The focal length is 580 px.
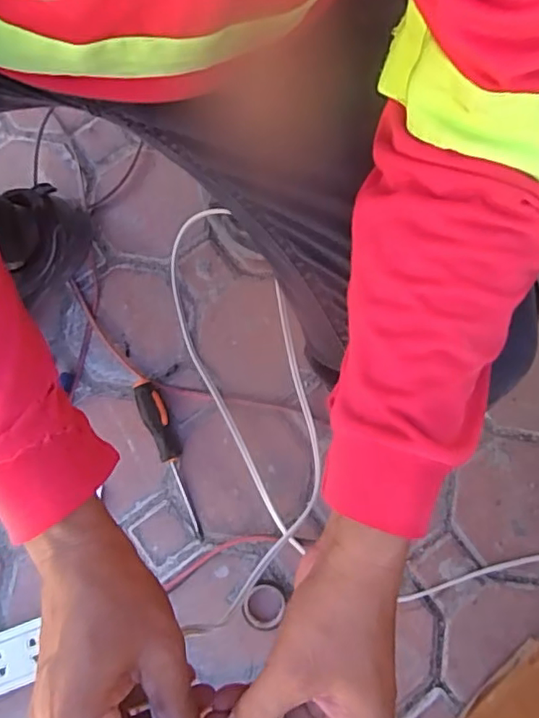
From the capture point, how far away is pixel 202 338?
0.703m

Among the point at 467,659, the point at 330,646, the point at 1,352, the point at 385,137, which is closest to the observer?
the point at 330,646

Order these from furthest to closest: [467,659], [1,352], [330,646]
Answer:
[467,659]
[1,352]
[330,646]

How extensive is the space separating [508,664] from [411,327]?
0.497 m

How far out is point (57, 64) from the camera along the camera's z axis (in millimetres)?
309

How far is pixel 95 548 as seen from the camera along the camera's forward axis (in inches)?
11.18

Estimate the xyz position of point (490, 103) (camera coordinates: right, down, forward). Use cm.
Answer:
(9.8, -11.3, 26.5)

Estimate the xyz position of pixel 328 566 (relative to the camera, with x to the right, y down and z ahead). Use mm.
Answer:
(29, 104, 283)

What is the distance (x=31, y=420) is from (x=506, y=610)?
0.574 metres

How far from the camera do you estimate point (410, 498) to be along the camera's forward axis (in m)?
0.282

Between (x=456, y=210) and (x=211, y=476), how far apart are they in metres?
0.458

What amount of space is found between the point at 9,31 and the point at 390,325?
239mm

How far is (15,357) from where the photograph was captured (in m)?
0.301

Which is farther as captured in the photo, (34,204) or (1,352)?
(34,204)

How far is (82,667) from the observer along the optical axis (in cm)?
25.2

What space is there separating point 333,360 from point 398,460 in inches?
5.66

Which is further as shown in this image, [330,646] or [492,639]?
[492,639]

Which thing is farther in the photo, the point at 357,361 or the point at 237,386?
the point at 237,386

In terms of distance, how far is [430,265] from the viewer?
29.0cm

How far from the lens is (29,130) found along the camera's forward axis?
0.773 metres

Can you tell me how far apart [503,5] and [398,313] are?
13.5 centimetres

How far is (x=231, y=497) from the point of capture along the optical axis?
65.1cm

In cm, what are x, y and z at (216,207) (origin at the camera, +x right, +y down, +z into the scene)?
(-6.6, -18.3, 71.4)
